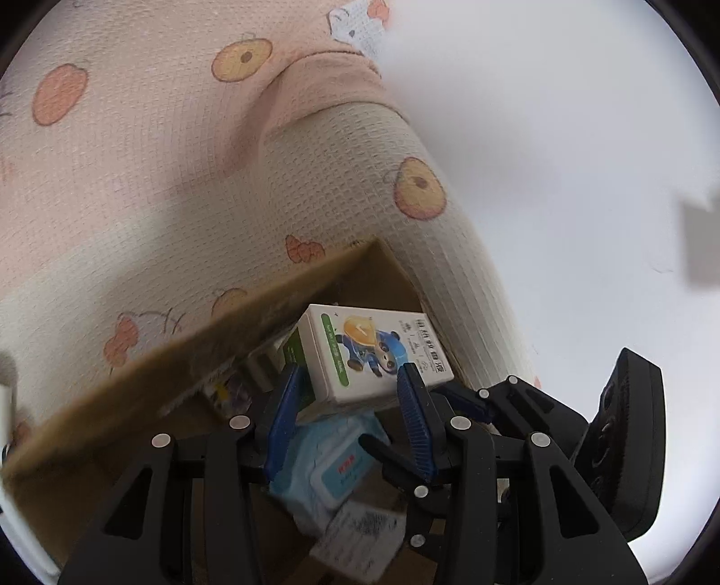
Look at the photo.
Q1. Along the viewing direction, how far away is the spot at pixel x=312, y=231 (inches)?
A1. The camera is 11.1 in from the spot at pixel x=312, y=231.

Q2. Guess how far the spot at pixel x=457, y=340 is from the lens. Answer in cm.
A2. Its depth is about 23.5 cm.

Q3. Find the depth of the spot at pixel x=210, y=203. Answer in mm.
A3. The camera is 305 mm from the spot at pixel x=210, y=203.

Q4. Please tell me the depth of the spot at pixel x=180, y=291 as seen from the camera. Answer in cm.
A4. The spot at pixel x=180, y=291 sits about 26.1 cm away.

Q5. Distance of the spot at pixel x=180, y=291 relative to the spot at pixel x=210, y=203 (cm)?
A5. Best guess: 12.3 cm.

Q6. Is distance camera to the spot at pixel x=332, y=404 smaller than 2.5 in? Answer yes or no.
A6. No

